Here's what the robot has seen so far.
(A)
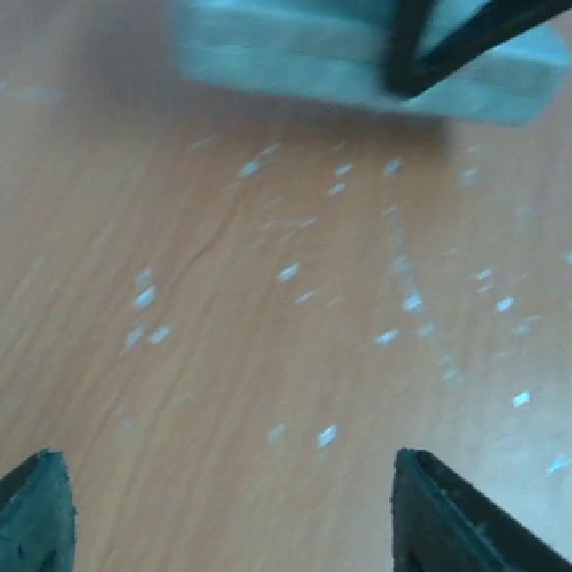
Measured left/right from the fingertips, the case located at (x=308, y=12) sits 2.8 cm to the right.
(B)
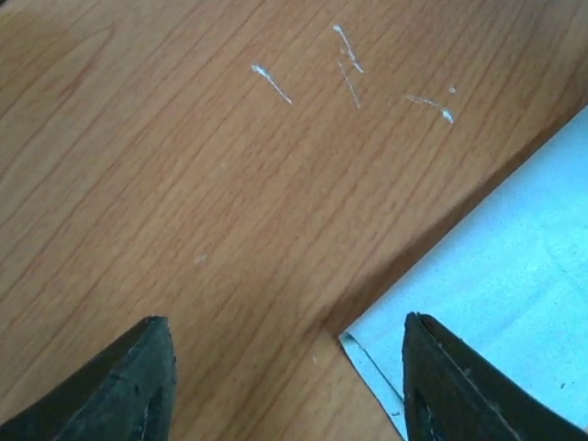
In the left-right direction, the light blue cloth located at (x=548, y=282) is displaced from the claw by 7.8 cm to the right.
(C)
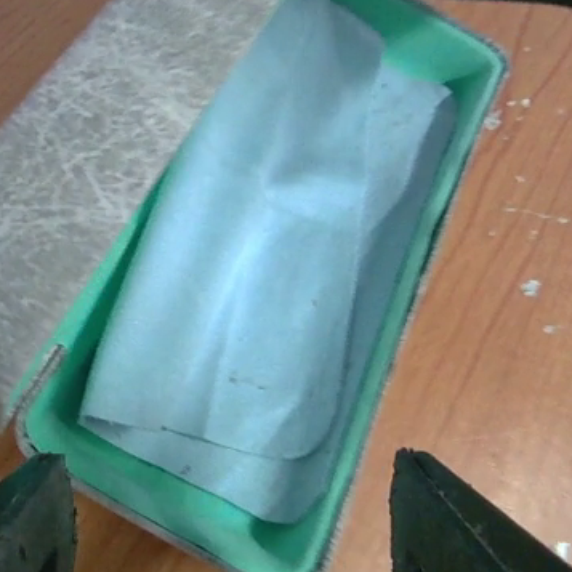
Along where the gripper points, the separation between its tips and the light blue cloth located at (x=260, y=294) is 6.1 cm.
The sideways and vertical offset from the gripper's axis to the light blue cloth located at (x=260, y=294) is 0.7 cm to the right and 0.2 cm up.
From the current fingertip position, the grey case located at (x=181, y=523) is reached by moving 0.9 cm to the left, 2.4 cm down and 1.6 cm forward.
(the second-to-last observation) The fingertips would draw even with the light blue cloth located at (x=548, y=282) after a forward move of 4.2 cm.
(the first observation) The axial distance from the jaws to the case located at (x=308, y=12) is 17.3 cm.
